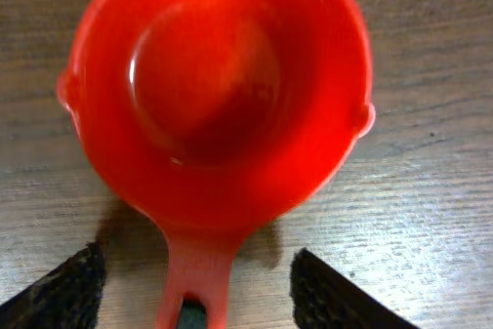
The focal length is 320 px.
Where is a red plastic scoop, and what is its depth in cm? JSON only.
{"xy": [217, 78], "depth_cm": 8.6}
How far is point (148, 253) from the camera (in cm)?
9.9
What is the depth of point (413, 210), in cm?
10.5
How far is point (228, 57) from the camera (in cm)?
8.5
